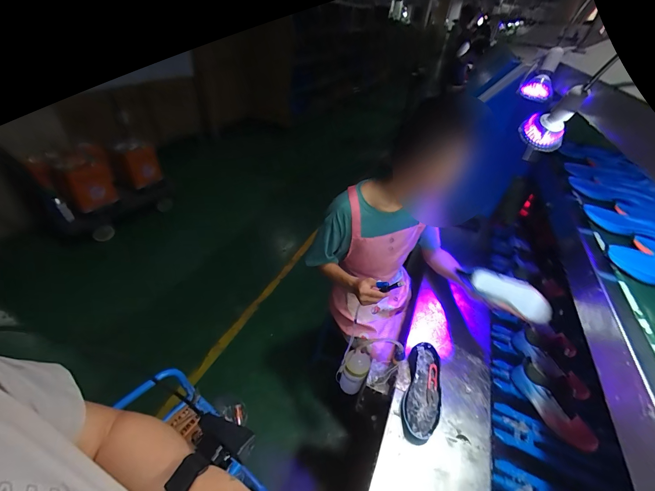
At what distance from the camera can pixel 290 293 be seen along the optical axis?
1881mm

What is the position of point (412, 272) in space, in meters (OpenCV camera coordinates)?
(0.518, 0.163, 1.774)

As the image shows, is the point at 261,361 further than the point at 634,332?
Yes

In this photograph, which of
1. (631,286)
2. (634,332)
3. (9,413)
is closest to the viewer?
(9,413)

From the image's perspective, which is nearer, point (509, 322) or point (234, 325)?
point (509, 322)

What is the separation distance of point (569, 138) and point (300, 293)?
5.039ft

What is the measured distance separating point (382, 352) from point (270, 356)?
0.764 m

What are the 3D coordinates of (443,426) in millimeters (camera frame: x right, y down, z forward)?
(287, 448, 718)

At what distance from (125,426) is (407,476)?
0.588m

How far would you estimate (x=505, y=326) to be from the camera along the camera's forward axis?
1069 mm

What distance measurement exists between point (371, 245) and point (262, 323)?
1.043 m

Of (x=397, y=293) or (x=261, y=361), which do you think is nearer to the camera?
(x=397, y=293)

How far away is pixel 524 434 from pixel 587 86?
2.699 ft

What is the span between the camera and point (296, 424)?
4.740 ft

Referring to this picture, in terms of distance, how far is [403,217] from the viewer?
961 millimetres

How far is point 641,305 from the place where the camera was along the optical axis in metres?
0.555

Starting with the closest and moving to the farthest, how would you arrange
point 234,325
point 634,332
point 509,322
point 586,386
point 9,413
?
point 9,413, point 634,332, point 586,386, point 509,322, point 234,325

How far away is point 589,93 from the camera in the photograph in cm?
56.2

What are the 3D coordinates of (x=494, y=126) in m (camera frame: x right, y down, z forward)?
(0.768, -0.548, 1.337)

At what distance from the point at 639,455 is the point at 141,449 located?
2.091 ft

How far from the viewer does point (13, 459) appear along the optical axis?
196 millimetres

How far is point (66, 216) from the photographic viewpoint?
2.092 m

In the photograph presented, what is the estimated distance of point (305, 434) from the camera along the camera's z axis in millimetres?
1412
